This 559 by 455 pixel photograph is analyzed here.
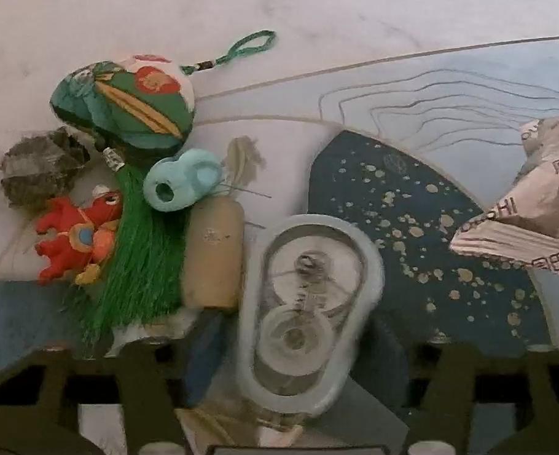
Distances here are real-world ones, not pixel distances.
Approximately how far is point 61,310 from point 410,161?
0.176m

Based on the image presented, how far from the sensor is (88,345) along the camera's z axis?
16.3 centimetres

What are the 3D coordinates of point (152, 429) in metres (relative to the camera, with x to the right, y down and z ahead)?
(-0.020, 0.032, 0.067)

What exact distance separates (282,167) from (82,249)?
100mm

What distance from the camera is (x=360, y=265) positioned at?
147 millimetres

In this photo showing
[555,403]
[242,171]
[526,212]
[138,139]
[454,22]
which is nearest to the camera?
[555,403]

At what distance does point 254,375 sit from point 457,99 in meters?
0.203

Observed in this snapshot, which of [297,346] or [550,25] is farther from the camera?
[550,25]

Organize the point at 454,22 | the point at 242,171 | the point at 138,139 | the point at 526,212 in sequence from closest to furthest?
1. the point at 526,212
2. the point at 138,139
3. the point at 242,171
4. the point at 454,22

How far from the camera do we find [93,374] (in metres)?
0.085

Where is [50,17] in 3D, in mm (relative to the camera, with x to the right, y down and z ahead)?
(-198, -176, 329)

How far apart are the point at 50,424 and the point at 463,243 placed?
13.2cm

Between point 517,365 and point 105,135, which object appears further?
point 105,135

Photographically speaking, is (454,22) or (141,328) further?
(454,22)

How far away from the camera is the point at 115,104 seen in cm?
19.5

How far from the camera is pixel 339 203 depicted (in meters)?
0.205

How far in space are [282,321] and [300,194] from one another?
0.081 meters

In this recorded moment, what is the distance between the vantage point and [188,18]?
0.311 metres

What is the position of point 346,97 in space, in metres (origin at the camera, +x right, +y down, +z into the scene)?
(0.037, -0.073, 0.251)

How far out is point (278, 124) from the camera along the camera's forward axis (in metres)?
0.238

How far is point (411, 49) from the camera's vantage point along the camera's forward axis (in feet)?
0.938

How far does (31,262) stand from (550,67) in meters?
0.352

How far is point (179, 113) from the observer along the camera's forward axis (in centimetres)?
20.1
